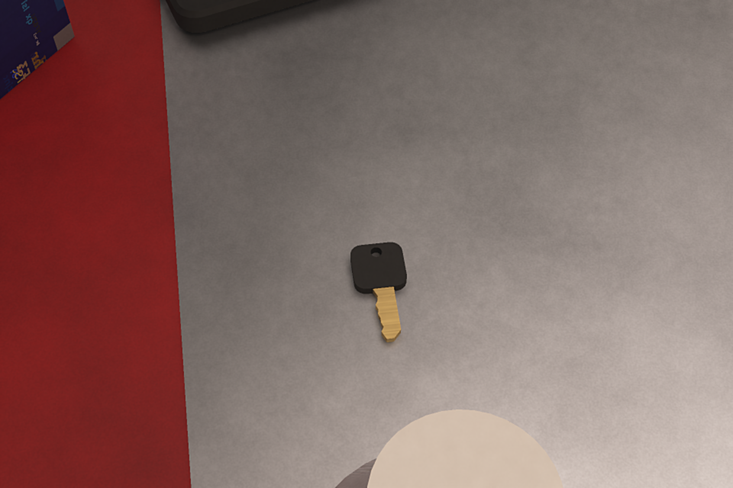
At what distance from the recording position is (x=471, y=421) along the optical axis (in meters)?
0.157

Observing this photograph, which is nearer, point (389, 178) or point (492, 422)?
point (492, 422)

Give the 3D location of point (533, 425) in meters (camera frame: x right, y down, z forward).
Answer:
(0.052, 0.057, 0.313)

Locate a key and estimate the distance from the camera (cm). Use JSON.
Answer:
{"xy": [381, 280], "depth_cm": 34.0}

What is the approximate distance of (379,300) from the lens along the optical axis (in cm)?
33.6

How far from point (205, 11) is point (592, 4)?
0.163 metres

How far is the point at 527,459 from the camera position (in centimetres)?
15.4

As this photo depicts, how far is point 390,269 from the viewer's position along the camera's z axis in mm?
343

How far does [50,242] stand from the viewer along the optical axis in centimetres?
35.2

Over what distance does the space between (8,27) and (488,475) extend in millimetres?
295

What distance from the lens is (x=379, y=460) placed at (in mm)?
153

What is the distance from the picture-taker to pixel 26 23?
1.258 feet

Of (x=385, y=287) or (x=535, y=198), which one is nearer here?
(x=385, y=287)

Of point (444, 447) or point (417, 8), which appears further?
point (417, 8)

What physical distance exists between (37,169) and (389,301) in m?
0.143

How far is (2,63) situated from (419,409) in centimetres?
20.9

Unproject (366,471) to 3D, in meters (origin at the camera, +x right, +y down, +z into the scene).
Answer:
(0.000, 0.044, 0.191)

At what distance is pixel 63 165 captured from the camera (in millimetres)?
373
